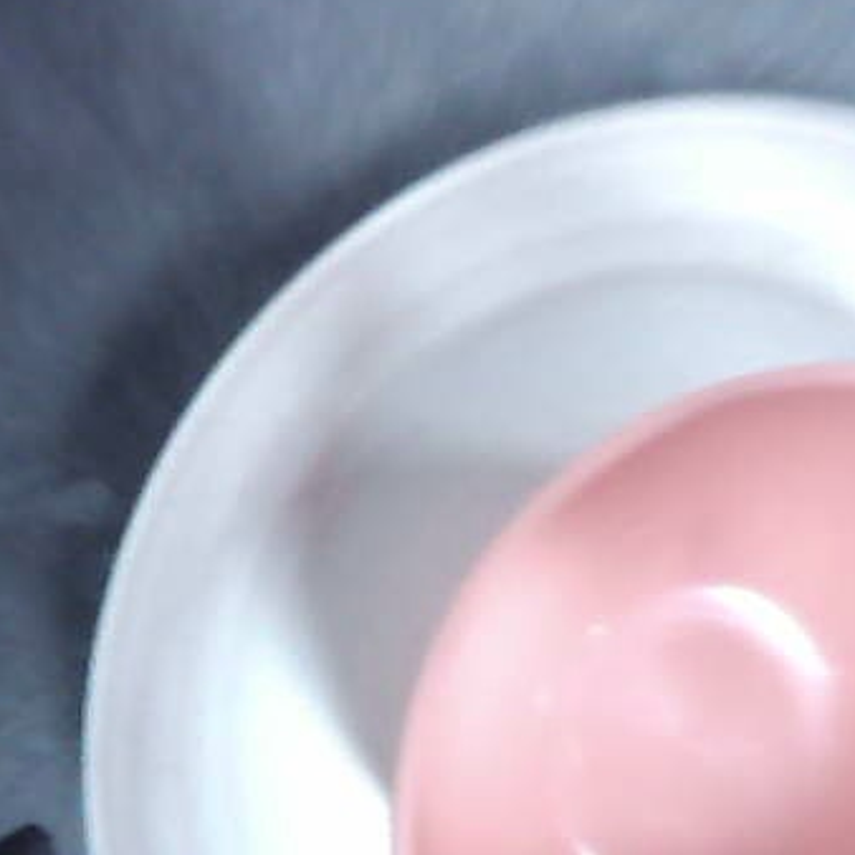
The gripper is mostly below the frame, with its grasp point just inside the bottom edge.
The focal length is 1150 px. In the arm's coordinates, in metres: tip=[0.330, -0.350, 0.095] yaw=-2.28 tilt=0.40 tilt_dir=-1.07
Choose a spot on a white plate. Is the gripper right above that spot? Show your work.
White plate: at (621, 259)
Where the gripper would land: (445, 787)
Error right in the picture ≈ 0.033 m
Error up in the picture ≈ 0.083 m
Picture right, in the arm's axes = (cos(yaw), sin(yaw)) = (cos(-2.28), sin(-2.28)) = (-0.651, -0.759)
Picture up, in the arm's axes = (-sin(yaw), cos(yaw)) = (0.759, -0.651)
Move = error right × picture right + error up × picture up = 0.033 × (-0.651, -0.759) + 0.083 × (0.759, -0.651) = (0.042, -0.079) m
Goal = tip + move = (0.330, -0.350) + (0.042, -0.079) = (0.372, -0.429) m
Length of the move = √(0.042² + (-0.079)²) = 0.089 m
Lined up (within 0.02 m)? 0.089 ≥ 0.02, so no
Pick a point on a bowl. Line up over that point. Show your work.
Bowl: at (841, 598)
Where the gripper would land: (445, 787)
Error right in the picture ≈ 0.072 m
Error up in the picture ≈ 0.026 m
Picture right, in the arm's axes = (cos(yaw), sin(yaw)) = (cos(-2.28), sin(-2.28)) = (-0.651, -0.759)
Picture up, in the arm's axes = (-sin(yaw), cos(yaw)) = (0.759, -0.651)
Move = error right × picture right + error up × picture up = 0.072 × (-0.651, -0.759) + 0.026 × (0.759, -0.651) = (-0.027, -0.072) m
Goal = tip + move = (0.330, -0.350) + (-0.027, -0.072) = (0.303, -0.422) m
Length of the move = √((-0.027)² + (-0.072)²) = 0.077 m
Lined up before moving (within 0.02 m)? 0.077 ≥ 0.02, so no
